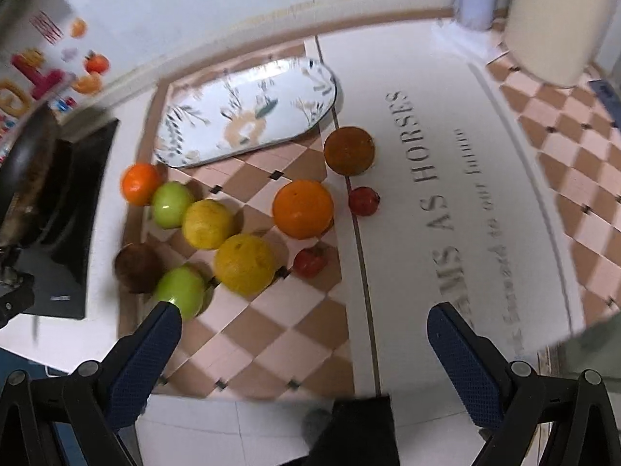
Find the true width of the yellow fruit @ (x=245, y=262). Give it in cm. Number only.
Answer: 6.0
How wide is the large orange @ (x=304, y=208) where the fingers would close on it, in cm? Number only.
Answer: 6.2
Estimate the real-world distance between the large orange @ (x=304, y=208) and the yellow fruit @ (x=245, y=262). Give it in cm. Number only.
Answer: 7.8
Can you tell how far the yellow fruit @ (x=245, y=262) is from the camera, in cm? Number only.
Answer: 27.3
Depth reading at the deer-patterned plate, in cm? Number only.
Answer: 40.6
